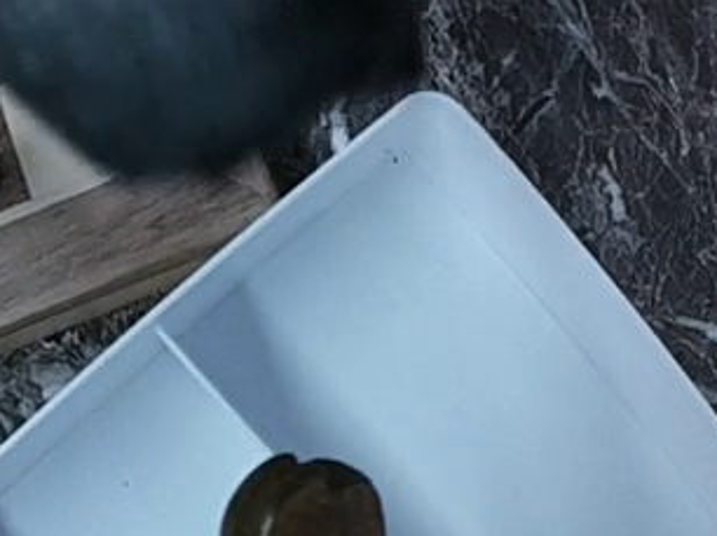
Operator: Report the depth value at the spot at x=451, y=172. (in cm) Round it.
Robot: approx. 19 centimetres
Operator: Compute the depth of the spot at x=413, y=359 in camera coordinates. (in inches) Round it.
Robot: approx. 8 inches
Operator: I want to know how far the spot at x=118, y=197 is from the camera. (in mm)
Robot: approx. 173 millimetres
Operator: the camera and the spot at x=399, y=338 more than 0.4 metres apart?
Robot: no
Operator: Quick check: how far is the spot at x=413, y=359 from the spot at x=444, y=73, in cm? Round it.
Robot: approx. 8 centimetres
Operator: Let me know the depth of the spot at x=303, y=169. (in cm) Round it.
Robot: approx. 21 centimetres
